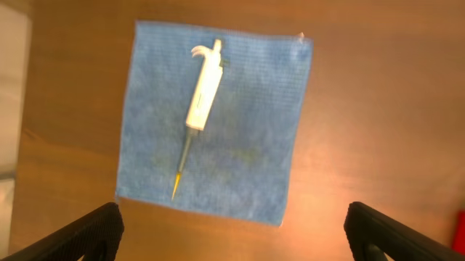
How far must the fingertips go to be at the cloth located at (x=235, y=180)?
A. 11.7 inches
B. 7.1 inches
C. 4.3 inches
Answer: A.
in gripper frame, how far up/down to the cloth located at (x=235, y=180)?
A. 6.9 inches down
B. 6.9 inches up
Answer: A.
